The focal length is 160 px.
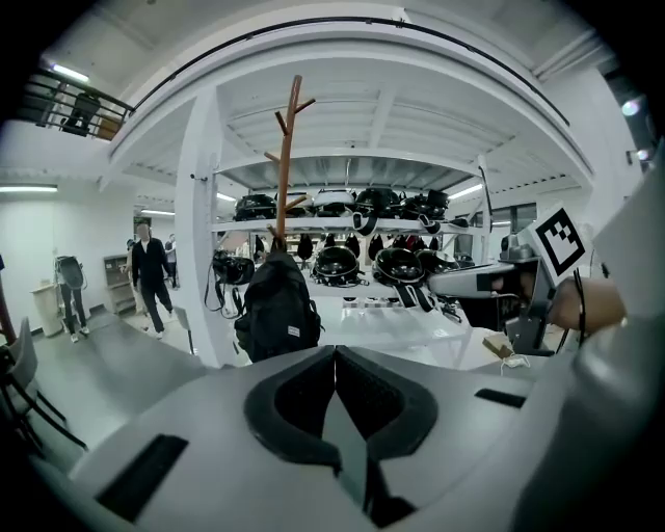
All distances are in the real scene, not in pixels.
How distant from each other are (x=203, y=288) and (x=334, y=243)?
1164mm

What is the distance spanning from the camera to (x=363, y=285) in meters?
1.003

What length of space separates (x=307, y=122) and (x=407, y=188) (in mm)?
1610

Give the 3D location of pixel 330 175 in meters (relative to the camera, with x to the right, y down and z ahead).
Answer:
(-0.017, -0.764, 1.208)

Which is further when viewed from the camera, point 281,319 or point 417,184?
point 417,184

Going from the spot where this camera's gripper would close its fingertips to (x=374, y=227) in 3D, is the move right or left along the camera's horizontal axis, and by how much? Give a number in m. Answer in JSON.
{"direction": "right", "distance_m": 0.223}

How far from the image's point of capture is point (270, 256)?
0.519 metres

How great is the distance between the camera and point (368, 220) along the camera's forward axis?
0.835m

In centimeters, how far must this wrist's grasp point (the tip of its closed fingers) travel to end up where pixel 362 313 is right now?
147.4

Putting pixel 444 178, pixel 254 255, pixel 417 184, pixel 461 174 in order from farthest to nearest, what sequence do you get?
pixel 254 255, pixel 417 184, pixel 444 178, pixel 461 174

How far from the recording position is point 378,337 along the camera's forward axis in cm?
108.5

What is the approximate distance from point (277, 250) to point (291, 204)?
179 mm

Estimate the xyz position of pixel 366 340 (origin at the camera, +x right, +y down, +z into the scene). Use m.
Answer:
(0.239, 0.535, 1.053)

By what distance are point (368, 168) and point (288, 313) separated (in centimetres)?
112.6

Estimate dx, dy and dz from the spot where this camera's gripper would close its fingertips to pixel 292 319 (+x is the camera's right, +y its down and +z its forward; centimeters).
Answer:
(-13.1, 11.0, 34.5)

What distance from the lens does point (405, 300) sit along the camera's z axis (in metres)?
0.866

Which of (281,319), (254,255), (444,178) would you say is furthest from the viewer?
(254,255)

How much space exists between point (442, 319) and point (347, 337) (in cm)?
91.5

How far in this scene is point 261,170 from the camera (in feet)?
3.342

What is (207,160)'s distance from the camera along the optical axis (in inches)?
33.25

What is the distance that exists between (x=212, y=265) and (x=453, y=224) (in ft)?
5.349

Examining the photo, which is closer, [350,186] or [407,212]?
[407,212]

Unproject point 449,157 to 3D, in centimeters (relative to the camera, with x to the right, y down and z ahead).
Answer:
(205.9, -192.6, 206.7)

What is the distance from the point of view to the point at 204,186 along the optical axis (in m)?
0.866

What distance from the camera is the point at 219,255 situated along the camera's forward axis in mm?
932

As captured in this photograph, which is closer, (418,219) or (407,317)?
(418,219)

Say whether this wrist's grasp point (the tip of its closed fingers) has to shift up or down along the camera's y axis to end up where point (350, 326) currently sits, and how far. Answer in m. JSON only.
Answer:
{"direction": "down", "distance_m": 0.453}
